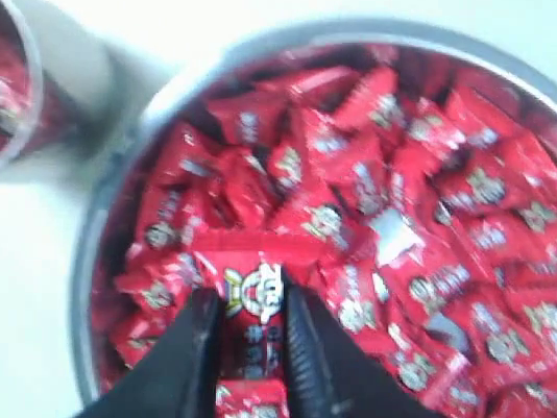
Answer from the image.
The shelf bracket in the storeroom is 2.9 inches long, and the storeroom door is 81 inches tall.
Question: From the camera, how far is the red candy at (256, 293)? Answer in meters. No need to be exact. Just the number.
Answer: 0.11

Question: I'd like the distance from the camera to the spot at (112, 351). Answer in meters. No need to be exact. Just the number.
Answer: 0.22

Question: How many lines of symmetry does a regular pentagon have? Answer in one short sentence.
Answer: A regular pentagon has five lines of symmetry.

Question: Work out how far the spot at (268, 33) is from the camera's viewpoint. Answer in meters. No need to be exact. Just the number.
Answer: 0.19

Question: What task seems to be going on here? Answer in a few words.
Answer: Picking up a small wrapped packet

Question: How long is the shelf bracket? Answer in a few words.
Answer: 2.9 inches

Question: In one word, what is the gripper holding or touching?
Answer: Packet

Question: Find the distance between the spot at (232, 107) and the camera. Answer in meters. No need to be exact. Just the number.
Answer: 0.20

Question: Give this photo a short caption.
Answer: Red wrapped packets in a round container

